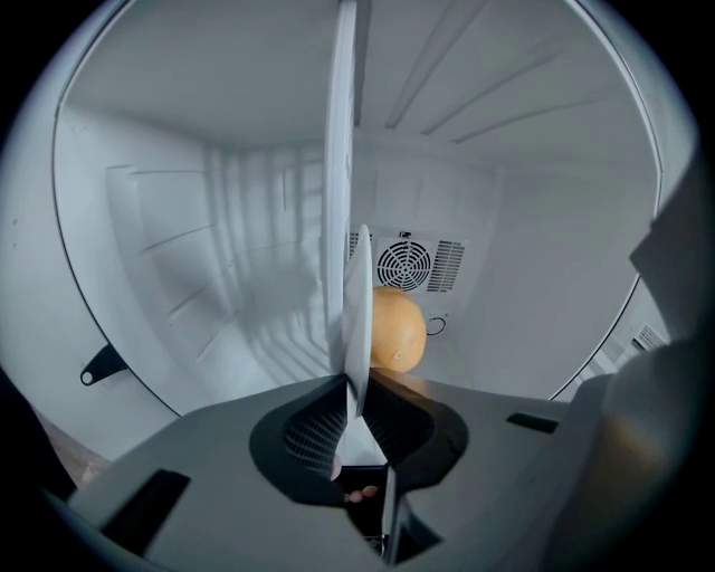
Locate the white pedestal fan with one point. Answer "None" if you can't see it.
None
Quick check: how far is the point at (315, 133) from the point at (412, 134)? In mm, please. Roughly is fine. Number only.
107
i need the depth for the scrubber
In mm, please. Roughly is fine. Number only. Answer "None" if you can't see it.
None
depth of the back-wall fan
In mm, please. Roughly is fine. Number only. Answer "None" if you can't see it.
239
